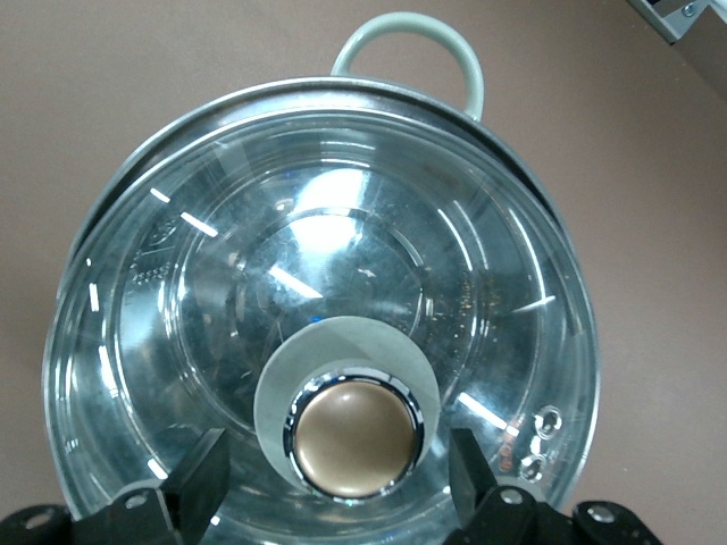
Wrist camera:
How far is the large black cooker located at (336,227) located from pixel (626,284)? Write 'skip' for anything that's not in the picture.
skip
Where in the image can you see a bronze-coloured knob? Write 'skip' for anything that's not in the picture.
(353,437)
